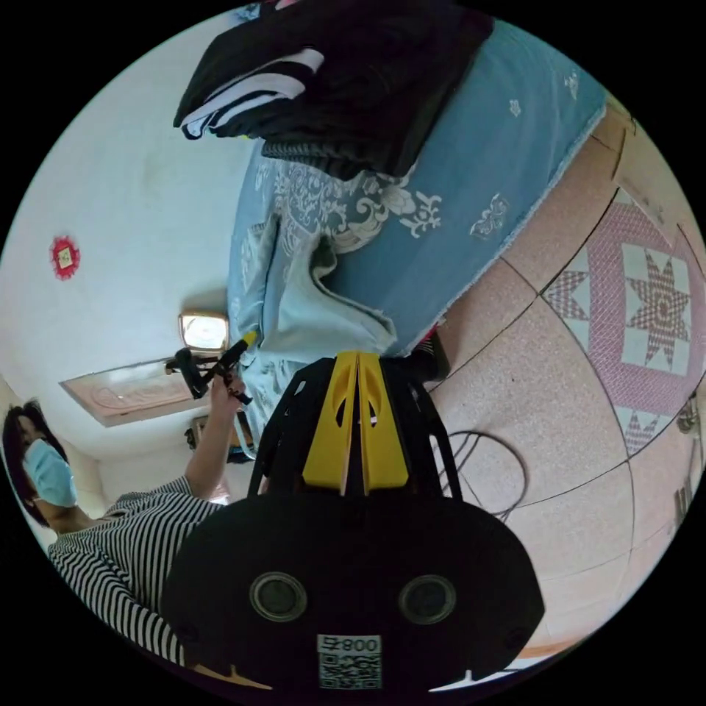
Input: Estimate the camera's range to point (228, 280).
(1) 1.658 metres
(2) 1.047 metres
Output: 2
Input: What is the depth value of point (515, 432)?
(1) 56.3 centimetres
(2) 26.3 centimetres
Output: 1
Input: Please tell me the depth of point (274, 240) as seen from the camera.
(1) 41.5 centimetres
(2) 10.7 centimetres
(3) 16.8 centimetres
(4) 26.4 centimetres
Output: 1
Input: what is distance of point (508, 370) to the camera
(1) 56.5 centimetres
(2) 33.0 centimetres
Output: 1
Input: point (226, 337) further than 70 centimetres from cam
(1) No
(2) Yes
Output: 2
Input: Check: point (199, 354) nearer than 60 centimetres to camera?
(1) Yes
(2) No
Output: 2
